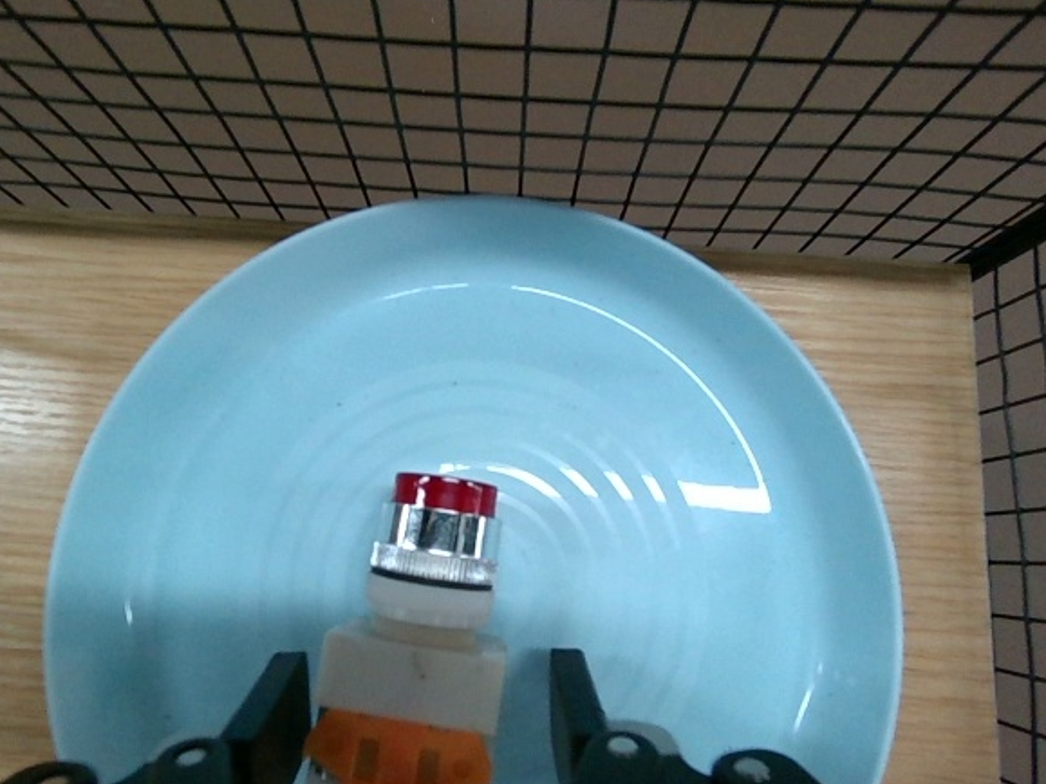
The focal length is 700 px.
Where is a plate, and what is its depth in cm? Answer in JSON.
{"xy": [250, 452], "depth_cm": 17.1}
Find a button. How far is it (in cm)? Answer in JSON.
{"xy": [430, 595], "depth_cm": 14.4}
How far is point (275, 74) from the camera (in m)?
0.14
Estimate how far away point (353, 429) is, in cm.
17.3
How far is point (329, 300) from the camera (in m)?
0.17
